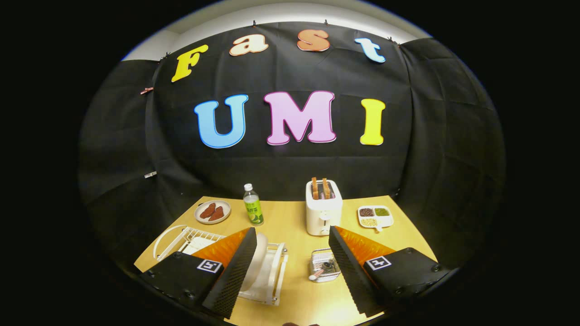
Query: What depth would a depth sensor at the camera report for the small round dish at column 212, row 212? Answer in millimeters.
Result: 612 mm
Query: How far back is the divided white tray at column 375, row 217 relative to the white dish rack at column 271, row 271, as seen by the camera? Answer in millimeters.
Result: 239 mm
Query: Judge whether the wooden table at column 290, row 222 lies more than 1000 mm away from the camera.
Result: No
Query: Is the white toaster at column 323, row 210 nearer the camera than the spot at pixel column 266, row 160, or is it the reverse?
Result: The white toaster at column 323, row 210
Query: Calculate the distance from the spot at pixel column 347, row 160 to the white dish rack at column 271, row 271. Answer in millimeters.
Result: 687 mm
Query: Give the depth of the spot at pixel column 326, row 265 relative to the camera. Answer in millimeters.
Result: 306 mm
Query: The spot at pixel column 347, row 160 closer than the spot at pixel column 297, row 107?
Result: No
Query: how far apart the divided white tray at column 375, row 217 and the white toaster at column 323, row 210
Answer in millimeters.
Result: 285 mm
